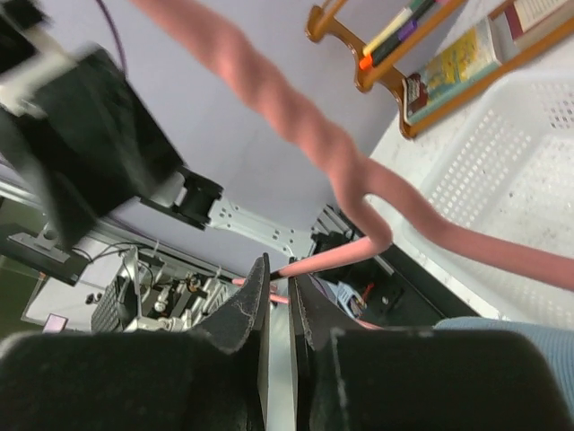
What's the depth of the point at <69, 397> in this frame in centimetres? Leave out the unit.
3.0

For my depth test, please say which of the point at <463, 311> and the point at <318, 249> is the farther object.
point at <318, 249>

Determine the distance from the point at <526, 151> to the point at <548, 76>. Measure in centimetres. Leave out the unit.
11.9

dist the point at <463, 311> to the point at <69, 397> in centimetres? Leave out the unit.
55.0

distance from camera to the point at <526, 151> in centimetres? Leave out the unit.
49.9

Depth of the point at <292, 276> from the viewer in centimetres? Leave out the unit.
12.2

Need depth of the point at <389, 280> from the camera. Measure in centimetres. Leave out the unit.
63.2

Estimate the camera's range to the point at <548, 76>. Measure in centimetres. Leave out the unit.
41.1

